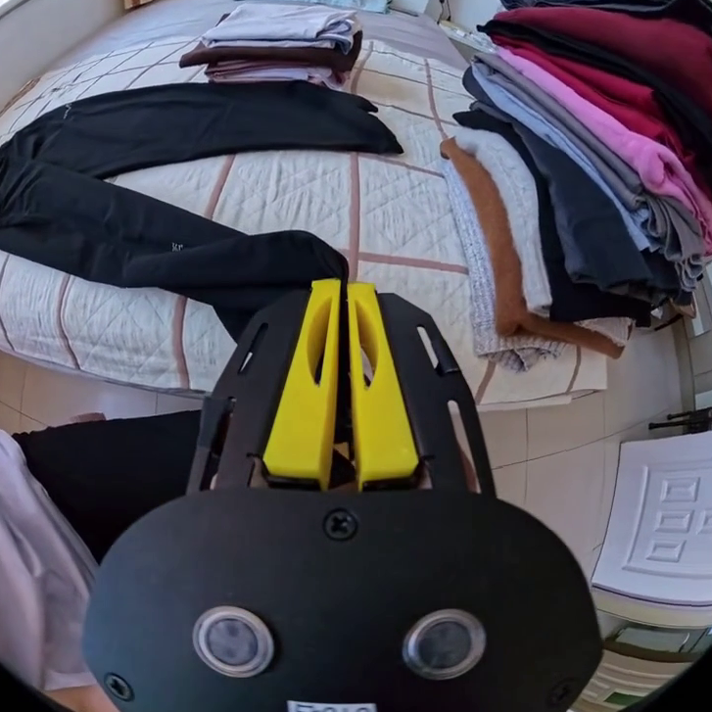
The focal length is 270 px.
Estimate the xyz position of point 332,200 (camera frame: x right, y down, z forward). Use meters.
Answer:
(-0.030, -0.199, 0.315)

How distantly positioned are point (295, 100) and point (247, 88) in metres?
0.110

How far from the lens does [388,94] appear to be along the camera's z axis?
414 mm

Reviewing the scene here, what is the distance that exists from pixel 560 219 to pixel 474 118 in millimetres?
231

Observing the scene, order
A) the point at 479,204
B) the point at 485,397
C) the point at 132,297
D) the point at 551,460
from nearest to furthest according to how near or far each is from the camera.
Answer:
1. the point at 132,297
2. the point at 479,204
3. the point at 485,397
4. the point at 551,460

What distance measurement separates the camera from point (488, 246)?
0.952ft

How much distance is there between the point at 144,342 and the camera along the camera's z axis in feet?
0.843

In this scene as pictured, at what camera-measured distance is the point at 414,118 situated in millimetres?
406

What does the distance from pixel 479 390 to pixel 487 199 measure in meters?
0.243

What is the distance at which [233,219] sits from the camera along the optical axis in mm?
280

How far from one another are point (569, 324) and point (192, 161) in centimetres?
54.2

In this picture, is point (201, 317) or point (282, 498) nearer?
point (282, 498)

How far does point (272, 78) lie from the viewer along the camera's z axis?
0.331 m

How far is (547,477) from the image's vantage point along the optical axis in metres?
0.986

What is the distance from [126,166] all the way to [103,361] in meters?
0.289

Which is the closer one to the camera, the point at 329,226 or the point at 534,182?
the point at 534,182

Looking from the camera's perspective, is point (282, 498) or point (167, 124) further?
point (167, 124)

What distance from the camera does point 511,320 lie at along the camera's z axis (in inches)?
10.18

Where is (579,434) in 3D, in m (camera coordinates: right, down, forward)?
(1.079, 0.411, 1.057)

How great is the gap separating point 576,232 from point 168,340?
1.342 feet

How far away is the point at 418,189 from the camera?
14.11 inches

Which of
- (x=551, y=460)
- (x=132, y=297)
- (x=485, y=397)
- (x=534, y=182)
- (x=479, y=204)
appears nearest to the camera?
(x=534, y=182)

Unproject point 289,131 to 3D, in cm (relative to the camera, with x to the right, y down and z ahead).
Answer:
(-10.1, -33.8, 31.9)
